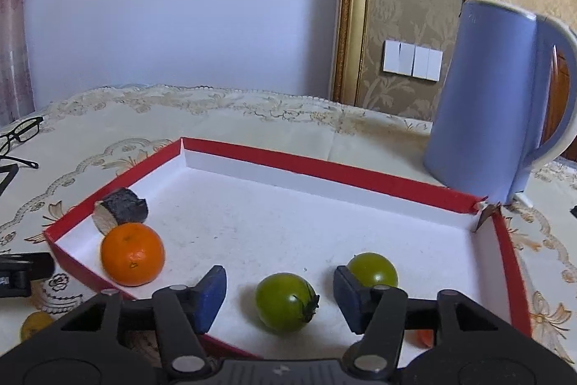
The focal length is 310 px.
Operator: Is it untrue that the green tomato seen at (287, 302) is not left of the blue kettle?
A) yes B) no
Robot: A
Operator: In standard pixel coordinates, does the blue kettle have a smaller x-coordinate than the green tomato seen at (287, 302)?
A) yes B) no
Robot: B
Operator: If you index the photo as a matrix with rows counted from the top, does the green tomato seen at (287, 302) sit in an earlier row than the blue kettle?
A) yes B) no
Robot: B
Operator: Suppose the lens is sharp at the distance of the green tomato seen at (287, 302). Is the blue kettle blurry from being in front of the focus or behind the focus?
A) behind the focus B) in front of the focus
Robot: A
